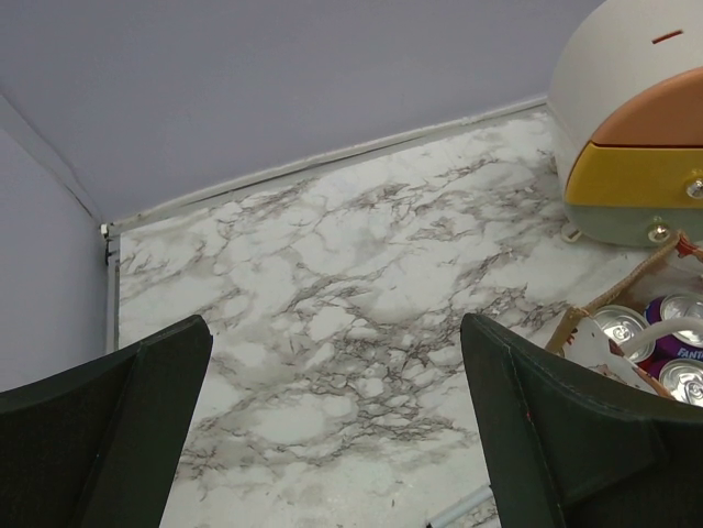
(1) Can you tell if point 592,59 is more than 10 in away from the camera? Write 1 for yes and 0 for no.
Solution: 1
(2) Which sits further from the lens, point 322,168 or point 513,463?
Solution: point 322,168
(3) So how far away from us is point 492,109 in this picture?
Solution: 28.0 in
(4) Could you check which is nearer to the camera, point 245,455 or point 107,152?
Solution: point 245,455
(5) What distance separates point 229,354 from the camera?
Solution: 20.5 in
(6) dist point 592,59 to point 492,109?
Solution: 10.8 in
